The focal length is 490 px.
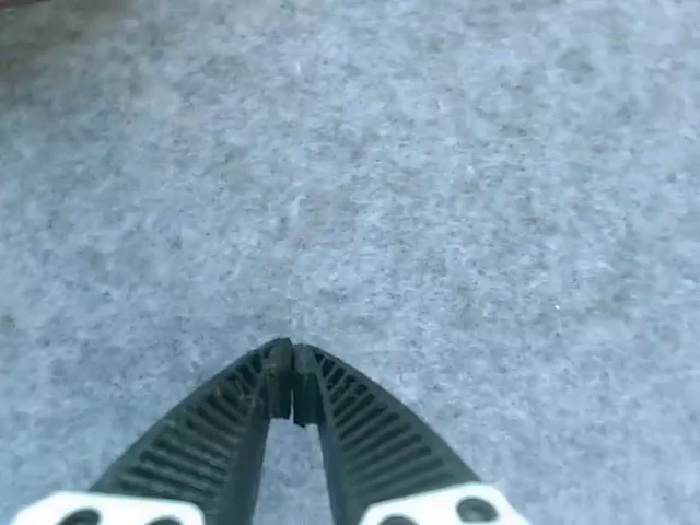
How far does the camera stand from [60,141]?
16.1 centimetres

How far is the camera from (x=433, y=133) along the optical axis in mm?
149

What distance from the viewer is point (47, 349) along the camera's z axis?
0.490 feet

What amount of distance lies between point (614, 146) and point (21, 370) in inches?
7.37

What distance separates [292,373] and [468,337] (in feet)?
0.17

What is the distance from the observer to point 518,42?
14.8 cm

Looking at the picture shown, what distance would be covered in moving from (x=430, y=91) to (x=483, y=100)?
1.6 cm

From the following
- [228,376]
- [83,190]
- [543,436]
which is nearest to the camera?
[228,376]

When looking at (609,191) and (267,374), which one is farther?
(609,191)

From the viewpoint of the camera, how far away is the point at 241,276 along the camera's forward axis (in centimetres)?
14.8

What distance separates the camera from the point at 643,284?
0.14 m

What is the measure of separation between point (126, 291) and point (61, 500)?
0.09 metres

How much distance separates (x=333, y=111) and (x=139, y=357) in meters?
0.09

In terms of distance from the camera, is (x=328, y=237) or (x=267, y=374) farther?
(x=328, y=237)

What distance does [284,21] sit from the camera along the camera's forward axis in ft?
0.51

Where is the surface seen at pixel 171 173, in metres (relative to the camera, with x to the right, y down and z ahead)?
(-0.059, -0.028, 0.155)

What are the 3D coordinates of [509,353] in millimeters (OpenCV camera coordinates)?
(42, 25, 137)

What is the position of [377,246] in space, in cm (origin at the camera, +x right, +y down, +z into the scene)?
(0.6, -0.5, 14.5)

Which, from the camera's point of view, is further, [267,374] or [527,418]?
[527,418]

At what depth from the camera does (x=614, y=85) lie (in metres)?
0.14

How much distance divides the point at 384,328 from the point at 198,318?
0.06 m

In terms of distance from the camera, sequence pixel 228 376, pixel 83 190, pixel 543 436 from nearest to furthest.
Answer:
pixel 228 376 → pixel 543 436 → pixel 83 190

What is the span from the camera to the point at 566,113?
0.14 metres
